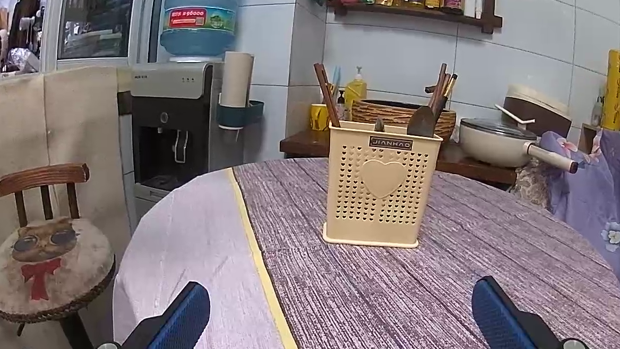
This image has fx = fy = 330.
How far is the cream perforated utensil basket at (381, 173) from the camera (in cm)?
42.9
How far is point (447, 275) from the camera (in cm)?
37.6
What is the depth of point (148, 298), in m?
0.273
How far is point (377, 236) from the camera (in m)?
0.436
